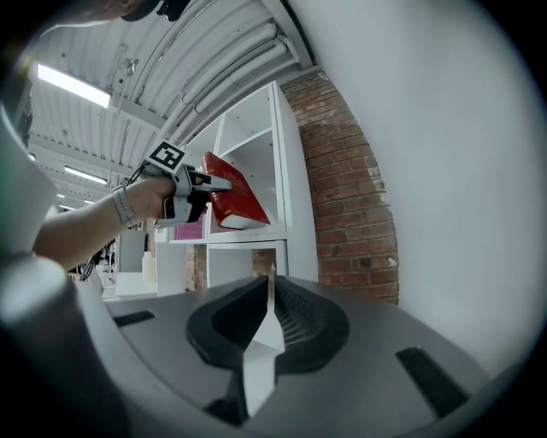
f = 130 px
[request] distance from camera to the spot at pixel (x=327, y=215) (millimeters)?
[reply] 514 millimeters.
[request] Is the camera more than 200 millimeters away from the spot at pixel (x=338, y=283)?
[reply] Yes.
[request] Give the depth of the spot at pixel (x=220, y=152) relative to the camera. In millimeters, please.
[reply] 483 millimeters.
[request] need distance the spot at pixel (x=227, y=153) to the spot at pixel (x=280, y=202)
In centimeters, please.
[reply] 30.8 centimeters.
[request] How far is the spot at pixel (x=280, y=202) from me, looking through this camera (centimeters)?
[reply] 28.7 centimeters.
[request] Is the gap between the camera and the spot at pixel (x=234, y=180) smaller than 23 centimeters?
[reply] No.
